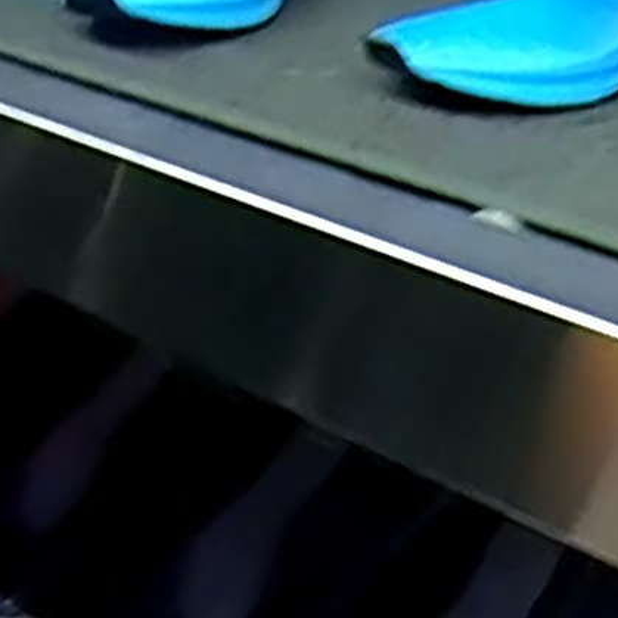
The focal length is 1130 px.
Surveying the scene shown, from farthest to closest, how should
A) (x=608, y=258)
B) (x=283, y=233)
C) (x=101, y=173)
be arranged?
(x=101, y=173) → (x=283, y=233) → (x=608, y=258)

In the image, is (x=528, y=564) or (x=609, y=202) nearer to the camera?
(x=609, y=202)

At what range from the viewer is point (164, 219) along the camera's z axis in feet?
4.027

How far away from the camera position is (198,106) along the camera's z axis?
515mm

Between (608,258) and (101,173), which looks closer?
(608,258)

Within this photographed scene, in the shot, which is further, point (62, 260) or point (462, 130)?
point (62, 260)

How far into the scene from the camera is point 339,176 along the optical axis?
0.465 meters

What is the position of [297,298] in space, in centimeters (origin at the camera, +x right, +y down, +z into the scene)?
(-0.7, -0.6, 62.3)

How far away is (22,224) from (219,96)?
0.667 m

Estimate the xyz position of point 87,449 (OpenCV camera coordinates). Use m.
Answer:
(-0.178, 0.112, 0.914)

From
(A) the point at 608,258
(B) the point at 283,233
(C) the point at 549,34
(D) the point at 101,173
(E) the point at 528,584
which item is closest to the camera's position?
(A) the point at 608,258

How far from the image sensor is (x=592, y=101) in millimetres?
518

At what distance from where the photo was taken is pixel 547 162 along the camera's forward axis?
1.566ft

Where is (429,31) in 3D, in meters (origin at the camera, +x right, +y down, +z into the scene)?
(0.058, -0.134, 0.543)

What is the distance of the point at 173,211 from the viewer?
4.020 ft

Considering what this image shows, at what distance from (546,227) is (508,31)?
163mm

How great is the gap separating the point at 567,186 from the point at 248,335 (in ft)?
0.745

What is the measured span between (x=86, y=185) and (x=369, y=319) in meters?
0.644

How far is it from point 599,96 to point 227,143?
0.176 m

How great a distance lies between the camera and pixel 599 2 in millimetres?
582

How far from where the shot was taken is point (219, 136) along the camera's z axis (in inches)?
19.31

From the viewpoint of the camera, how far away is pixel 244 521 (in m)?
0.859

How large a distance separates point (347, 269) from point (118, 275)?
2.146 feet
